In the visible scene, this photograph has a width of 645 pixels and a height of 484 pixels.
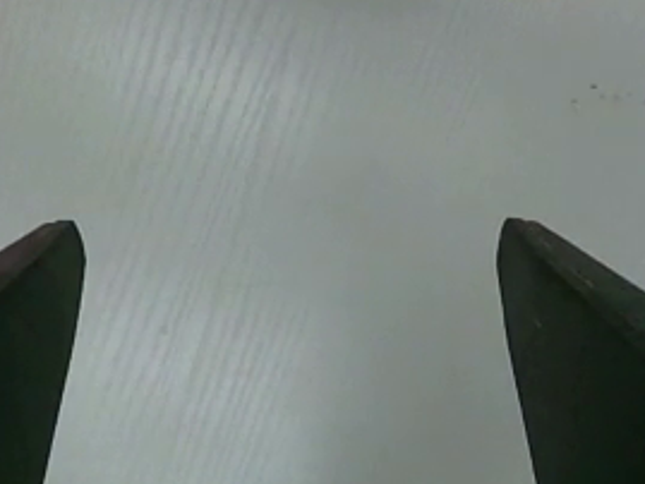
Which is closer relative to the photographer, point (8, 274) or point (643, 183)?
point (8, 274)

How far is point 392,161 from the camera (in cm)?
32.6

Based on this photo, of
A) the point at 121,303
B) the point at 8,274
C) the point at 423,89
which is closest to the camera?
the point at 8,274

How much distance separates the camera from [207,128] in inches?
12.57

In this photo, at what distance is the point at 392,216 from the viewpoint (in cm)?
33.7

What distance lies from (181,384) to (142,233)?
70 millimetres

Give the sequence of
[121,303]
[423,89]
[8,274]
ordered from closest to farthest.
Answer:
[8,274]
[423,89]
[121,303]

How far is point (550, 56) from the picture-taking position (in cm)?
30.5

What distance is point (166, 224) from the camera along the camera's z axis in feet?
1.11

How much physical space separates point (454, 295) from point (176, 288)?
0.10 m

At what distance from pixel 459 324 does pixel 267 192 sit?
0.09 metres

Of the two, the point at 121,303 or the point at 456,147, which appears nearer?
the point at 456,147

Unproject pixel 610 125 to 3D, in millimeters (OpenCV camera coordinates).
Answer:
(98, -40, 318)

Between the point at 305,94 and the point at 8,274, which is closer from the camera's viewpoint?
the point at 8,274

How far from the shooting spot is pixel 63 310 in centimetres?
14.1

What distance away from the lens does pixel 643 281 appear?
0.35m

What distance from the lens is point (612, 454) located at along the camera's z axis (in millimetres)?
103

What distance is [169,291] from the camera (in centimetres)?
35.5

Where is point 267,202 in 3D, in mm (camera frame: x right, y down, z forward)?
(-20, -15, 335)

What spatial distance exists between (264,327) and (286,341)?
0.035 ft

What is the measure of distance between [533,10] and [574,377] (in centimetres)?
20.6

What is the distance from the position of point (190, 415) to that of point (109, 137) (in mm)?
126

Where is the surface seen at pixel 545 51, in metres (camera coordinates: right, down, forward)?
(0.073, -0.063, 0.304)
